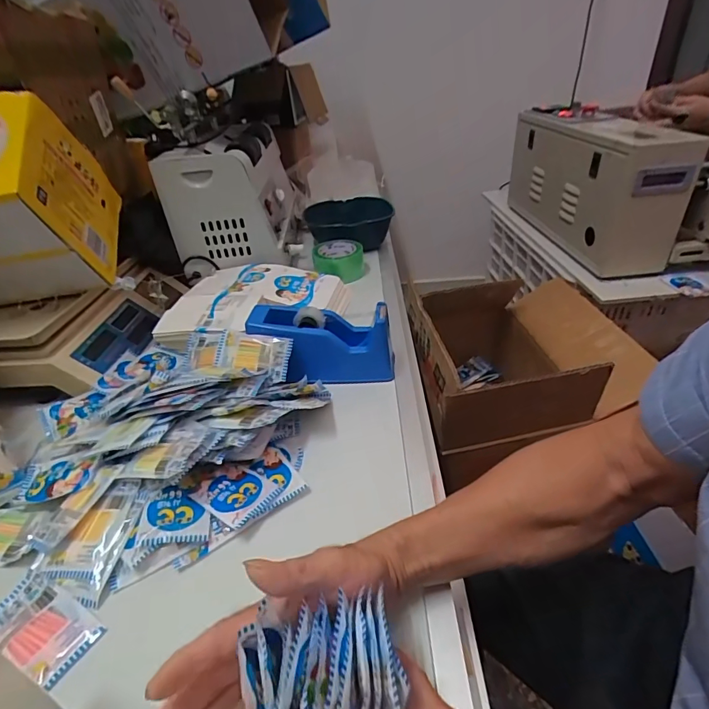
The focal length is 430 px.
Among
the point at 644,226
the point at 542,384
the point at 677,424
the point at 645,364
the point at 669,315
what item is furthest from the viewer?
the point at 669,315

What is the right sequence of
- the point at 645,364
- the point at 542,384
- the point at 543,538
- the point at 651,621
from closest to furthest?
1. the point at 543,538
2. the point at 651,621
3. the point at 542,384
4. the point at 645,364

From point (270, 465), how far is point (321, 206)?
0.798 m

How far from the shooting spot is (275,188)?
1.040m

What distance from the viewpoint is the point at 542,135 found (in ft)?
3.724

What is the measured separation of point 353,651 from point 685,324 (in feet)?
3.778

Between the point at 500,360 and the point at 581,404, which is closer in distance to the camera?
the point at 581,404

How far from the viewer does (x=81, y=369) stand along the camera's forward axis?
61.1cm

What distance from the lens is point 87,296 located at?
66.4 cm

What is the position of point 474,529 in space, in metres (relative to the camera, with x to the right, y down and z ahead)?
(0.095, 0.139, 0.344)

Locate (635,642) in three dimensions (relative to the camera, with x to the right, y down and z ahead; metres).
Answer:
(0.271, 0.279, 0.418)

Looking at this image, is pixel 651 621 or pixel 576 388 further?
pixel 576 388

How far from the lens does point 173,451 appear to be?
434 mm

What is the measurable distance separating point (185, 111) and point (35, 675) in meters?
0.913

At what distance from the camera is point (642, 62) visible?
165.0cm

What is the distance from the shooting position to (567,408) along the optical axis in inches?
25.20

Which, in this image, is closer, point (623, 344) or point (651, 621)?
point (651, 621)

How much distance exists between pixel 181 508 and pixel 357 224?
0.735 metres

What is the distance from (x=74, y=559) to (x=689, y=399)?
1.686ft

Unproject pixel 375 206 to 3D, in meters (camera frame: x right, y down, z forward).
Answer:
(0.050, -0.352, 1.029)

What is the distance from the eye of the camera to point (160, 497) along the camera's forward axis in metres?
0.437

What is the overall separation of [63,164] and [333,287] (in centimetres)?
44.9

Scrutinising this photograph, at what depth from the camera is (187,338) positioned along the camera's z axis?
685 mm
